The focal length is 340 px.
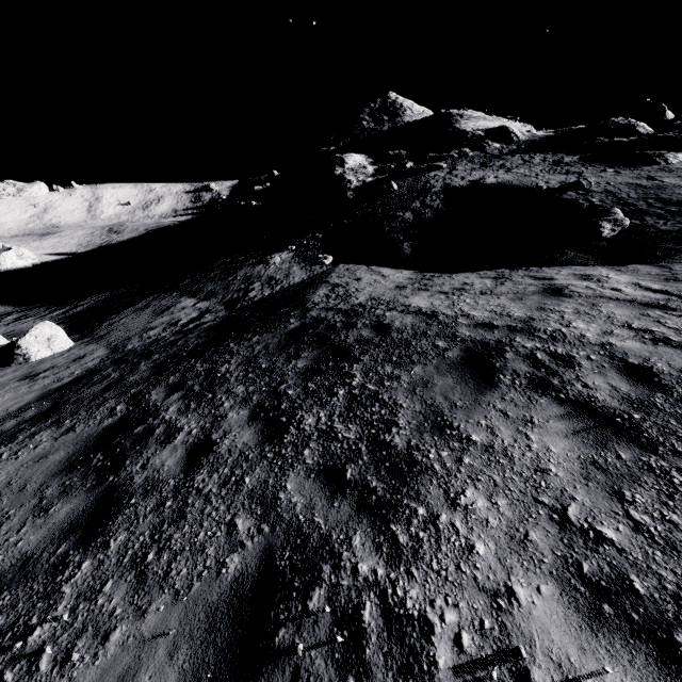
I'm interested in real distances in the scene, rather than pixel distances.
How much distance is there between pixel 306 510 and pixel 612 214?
48.2ft

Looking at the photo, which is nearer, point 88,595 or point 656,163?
point 88,595

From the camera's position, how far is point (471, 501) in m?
3.17

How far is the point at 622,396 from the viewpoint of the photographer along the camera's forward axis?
412 cm

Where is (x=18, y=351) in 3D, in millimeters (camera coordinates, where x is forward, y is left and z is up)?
(10688, 10103, -317)

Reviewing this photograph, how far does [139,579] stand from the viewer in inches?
121

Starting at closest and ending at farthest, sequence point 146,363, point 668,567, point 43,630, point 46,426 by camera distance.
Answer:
point 668,567, point 43,630, point 46,426, point 146,363

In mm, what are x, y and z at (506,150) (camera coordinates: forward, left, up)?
(26812, -13029, 14956)

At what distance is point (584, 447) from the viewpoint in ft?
11.7

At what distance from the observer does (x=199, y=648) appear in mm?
2496

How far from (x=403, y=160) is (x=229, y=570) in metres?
32.7

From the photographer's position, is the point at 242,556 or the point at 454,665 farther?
the point at 242,556

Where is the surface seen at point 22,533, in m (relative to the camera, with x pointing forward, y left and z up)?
(3.88, 3.61, -2.19)

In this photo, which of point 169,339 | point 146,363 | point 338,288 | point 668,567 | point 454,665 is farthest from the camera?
point 338,288

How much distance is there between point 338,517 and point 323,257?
14480 mm

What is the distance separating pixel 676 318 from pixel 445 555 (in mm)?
6001

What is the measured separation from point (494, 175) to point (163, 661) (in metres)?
24.7

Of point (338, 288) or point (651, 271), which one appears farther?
point (338, 288)

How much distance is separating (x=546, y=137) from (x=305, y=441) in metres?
35.5

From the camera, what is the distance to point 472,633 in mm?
2332

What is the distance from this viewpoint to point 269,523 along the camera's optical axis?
131 inches

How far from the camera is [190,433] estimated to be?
5.00 meters

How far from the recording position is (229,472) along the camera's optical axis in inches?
161
